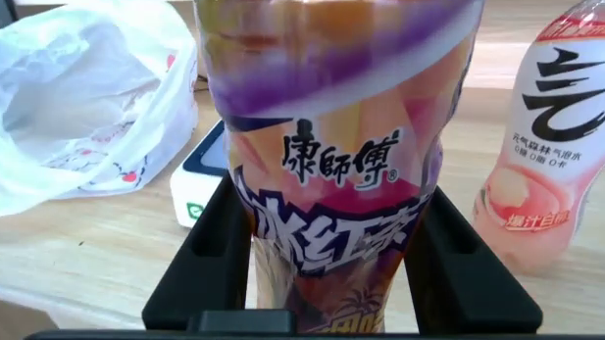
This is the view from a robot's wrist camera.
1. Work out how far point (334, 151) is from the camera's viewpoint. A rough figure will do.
Estimated at 7 centimeters.
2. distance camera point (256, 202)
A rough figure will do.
Roughly 8 centimeters from the viewpoint.
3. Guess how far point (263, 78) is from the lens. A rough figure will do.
I'd say 6 centimeters.
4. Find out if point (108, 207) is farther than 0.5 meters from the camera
no
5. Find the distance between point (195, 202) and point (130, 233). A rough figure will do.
10 centimeters or so.
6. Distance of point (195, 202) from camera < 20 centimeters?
no
